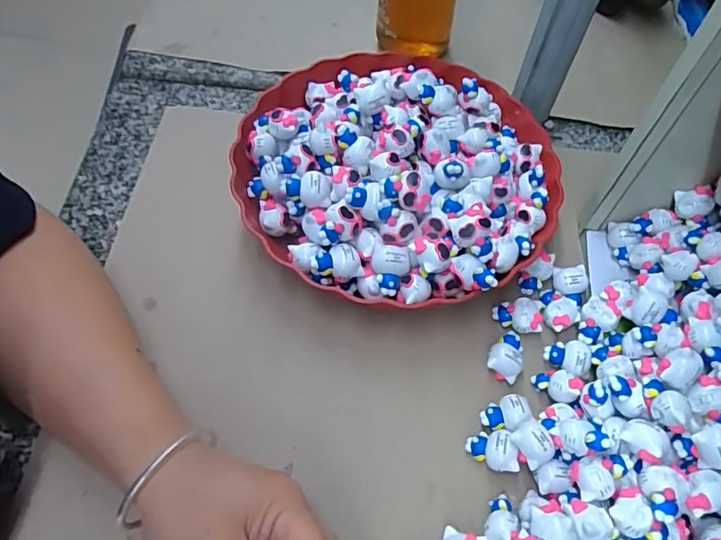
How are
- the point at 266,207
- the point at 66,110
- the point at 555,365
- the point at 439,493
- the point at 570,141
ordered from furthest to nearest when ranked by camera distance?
the point at 66,110 > the point at 570,141 > the point at 266,207 > the point at 555,365 > the point at 439,493

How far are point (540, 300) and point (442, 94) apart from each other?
0.576 feet

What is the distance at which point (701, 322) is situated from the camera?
31.0 centimetres

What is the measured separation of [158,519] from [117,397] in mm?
69

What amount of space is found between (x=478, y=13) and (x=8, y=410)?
633 millimetres

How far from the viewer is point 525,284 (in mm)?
390

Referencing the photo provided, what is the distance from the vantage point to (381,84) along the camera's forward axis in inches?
15.42

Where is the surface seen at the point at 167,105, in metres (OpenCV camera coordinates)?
(-0.168, -0.145, 0.489)

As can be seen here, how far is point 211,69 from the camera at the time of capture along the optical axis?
50.7cm

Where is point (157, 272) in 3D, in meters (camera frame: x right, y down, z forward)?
(-0.144, 0.002, 0.397)

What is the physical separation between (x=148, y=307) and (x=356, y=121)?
19.9cm

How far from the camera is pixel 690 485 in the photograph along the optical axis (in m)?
0.28

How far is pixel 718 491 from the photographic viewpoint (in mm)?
269

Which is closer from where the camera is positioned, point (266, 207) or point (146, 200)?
point (266, 207)

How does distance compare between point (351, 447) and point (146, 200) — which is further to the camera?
point (146, 200)

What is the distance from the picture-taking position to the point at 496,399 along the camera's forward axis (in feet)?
1.14

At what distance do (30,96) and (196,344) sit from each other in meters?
1.66

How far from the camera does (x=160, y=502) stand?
0.26 metres

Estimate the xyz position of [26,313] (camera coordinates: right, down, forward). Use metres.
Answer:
(-0.176, 0.024, 0.301)

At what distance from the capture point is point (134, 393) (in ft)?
0.98

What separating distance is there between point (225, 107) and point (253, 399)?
0.903 feet

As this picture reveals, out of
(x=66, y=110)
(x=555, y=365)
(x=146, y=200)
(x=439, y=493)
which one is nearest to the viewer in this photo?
(x=439, y=493)
